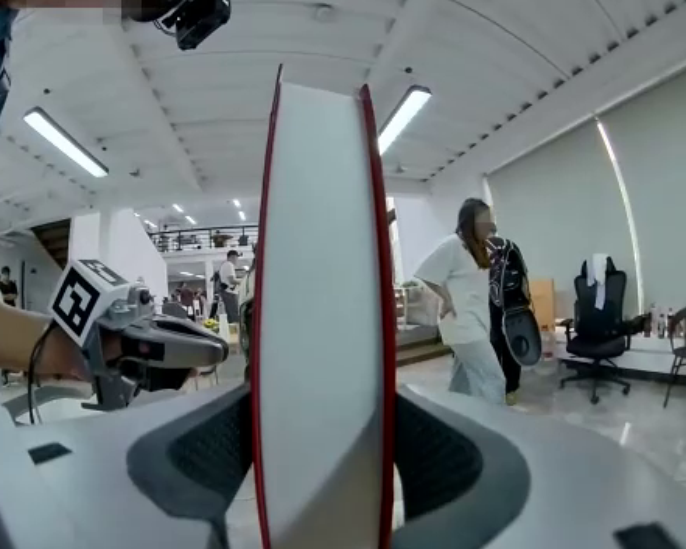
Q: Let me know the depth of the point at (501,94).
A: 69 inches
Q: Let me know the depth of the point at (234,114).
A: 73 inches
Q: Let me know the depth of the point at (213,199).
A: 119 inches
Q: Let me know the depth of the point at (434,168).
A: 135 inches
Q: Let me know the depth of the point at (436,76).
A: 64 inches
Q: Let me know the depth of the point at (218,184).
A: 117 inches
